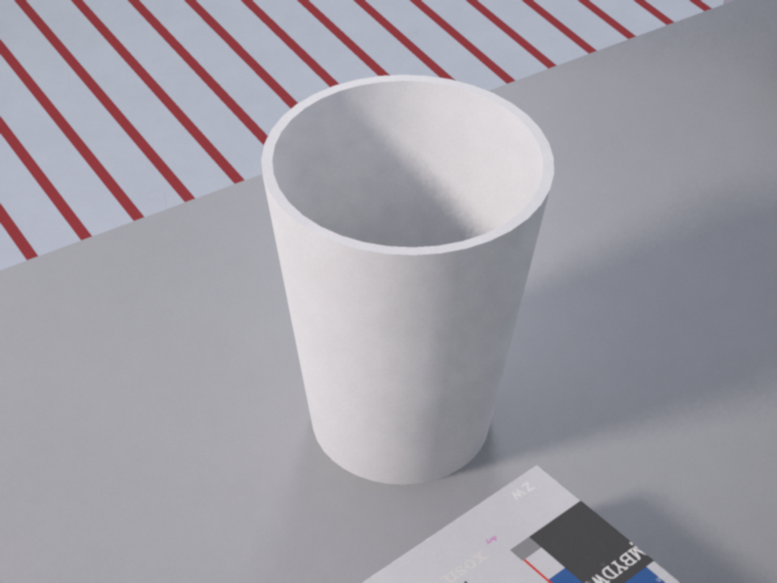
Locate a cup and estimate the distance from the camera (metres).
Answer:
(405, 310), 0.441 metres

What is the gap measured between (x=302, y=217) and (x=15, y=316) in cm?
16.2

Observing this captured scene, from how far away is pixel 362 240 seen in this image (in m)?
0.51

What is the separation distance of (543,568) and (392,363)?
0.07 m

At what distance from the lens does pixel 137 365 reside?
539 mm

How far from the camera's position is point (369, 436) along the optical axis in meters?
0.49

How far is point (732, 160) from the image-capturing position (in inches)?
24.61

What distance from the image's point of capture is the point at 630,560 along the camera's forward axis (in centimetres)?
44.6

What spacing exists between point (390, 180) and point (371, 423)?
0.248ft

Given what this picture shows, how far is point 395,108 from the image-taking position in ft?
1.60

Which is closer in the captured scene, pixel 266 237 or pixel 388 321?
pixel 388 321

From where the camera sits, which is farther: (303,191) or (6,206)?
(6,206)

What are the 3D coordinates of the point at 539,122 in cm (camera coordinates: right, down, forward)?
(5.9, -6.6, 64.1)

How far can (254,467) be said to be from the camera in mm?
507

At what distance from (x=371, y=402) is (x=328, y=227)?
5.9cm

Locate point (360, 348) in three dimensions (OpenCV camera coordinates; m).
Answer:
(-0.008, 0.016, 0.457)

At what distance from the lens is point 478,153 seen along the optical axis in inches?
19.18

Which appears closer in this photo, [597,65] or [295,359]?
[295,359]
